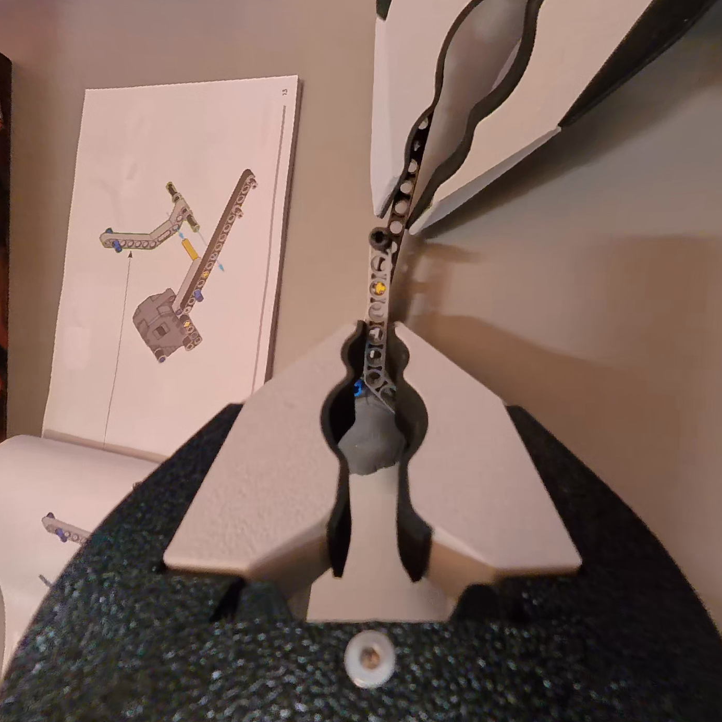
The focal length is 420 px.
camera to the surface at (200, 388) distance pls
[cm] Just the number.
21.4
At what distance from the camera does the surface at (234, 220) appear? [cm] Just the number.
21.6
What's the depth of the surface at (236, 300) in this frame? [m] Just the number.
0.213
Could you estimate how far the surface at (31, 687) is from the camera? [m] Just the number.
0.051
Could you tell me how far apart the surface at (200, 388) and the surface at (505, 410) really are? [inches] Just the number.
6.5
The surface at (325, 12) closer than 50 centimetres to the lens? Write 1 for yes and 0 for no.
1
